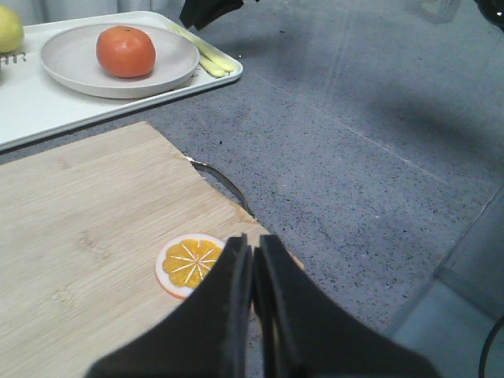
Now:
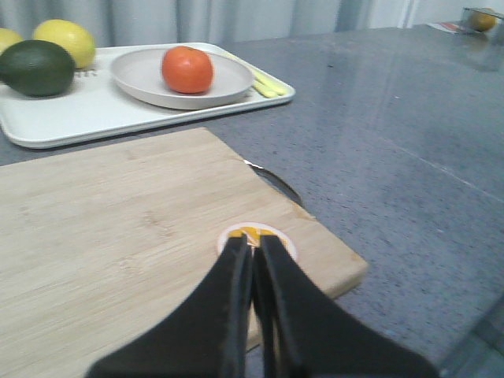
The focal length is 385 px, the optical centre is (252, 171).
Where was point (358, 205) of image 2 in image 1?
[301, 196]
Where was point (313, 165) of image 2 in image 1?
[258, 155]
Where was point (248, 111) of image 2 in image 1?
[195, 94]
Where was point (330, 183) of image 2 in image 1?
[275, 175]
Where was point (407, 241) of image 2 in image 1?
[346, 232]
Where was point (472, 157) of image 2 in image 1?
[415, 132]
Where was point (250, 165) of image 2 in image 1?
[193, 163]
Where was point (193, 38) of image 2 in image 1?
[134, 4]
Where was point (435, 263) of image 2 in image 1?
[371, 254]
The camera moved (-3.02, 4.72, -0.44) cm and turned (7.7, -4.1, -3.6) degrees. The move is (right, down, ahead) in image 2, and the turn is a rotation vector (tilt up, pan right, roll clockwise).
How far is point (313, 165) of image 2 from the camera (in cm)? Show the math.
Match in image 1: (258, 155)
Lens distortion: small
Without the rotation = (258, 155) rotated by (-7.7, 4.1, 3.6) degrees = (285, 208)
Disparity in y = 208 - 165 = 43 px
Pixels from centre = 208 - 171 = 37 px
Depth = (focal length * move down - pixels from centre * move ahead) / disparity = (385 * 4.72 - 37 * (-0.44)) / 43 = (1817.2 - (-16.28)) / 43 = 1833.48 / 43 = 42.6 cm
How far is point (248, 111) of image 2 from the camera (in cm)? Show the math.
Match in image 1: (195, 94)
Lens distortion: small
Without the rotation = (195, 94) rotated by (-7.7, 4.1, 3.6) degrees = (227, 145)
Disparity in y = 145 - 111 = 34 px
Pixels from centre = 145 - 171 = -26 px
Depth = (focal length * move down - pixels from centre * move ahead) / disparity = (385 * 4.72 - (-26) * (-0.44)) / 34 = (1817.2 - 11.44) / 34 = 1805.76 / 34 = 53.1 cm
